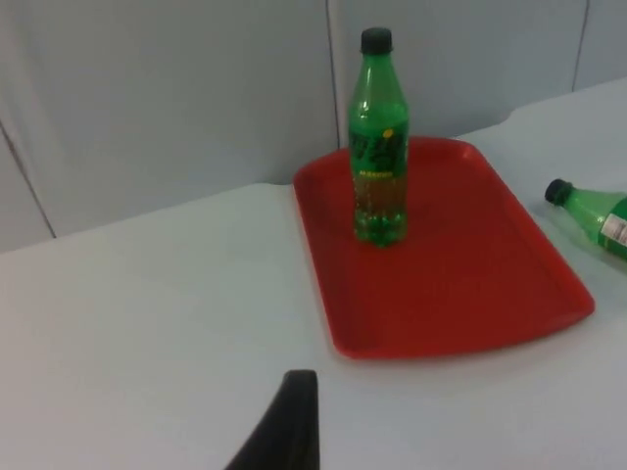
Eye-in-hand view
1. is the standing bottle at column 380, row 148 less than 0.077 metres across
yep
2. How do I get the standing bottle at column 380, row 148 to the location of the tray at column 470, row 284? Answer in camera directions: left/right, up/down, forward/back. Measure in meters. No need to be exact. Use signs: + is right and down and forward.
+0.10, +0.14, +0.03
